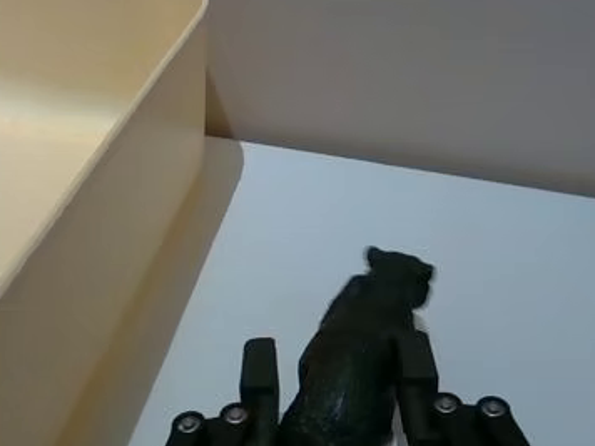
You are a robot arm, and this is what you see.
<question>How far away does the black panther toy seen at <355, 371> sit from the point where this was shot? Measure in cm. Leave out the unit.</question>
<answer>16.3</answer>
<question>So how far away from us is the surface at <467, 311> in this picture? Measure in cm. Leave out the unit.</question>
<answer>24.2</answer>
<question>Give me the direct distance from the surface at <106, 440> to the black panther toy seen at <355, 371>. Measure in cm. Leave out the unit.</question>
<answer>8.5</answer>
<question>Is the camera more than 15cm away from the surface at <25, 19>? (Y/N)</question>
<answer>Y.</answer>
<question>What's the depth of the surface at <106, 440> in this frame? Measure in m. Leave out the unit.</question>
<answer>0.200</answer>
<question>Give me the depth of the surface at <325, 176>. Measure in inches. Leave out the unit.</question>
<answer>11.6</answer>
